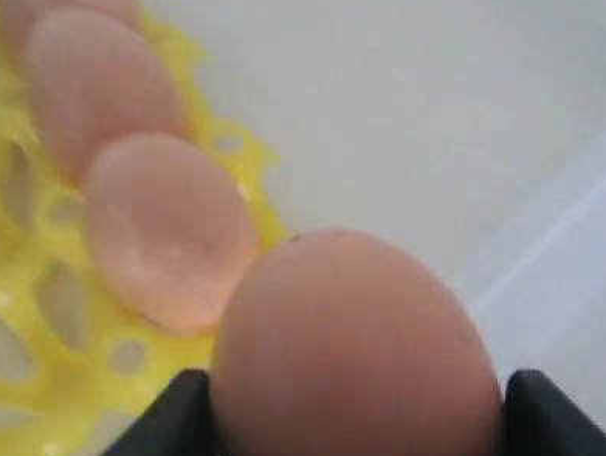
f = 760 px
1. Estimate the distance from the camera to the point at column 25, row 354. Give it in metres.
0.240 meters.
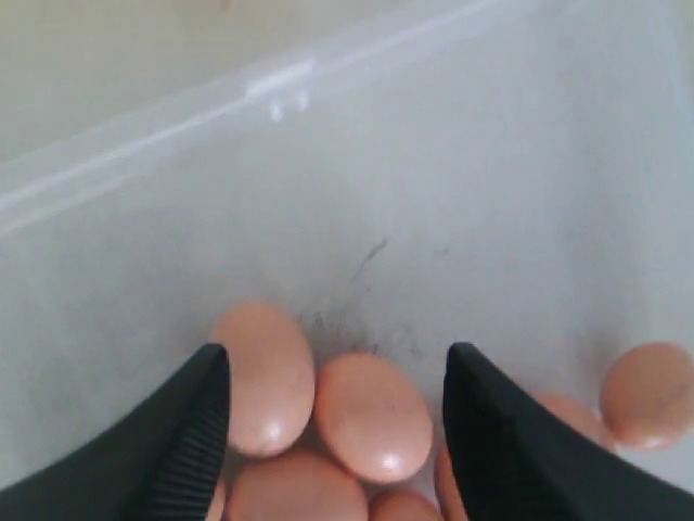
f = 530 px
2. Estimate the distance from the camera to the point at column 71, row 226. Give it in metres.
0.224 meters.
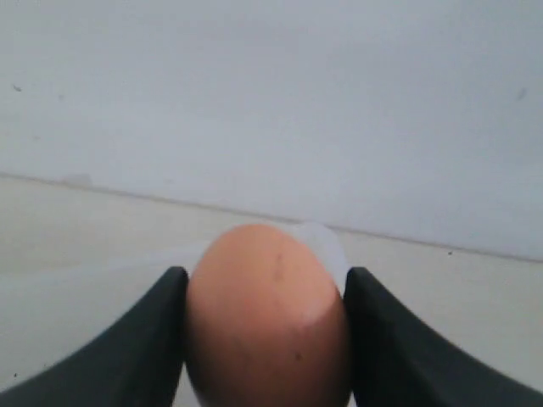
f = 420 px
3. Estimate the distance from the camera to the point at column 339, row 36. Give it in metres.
0.164 meters.
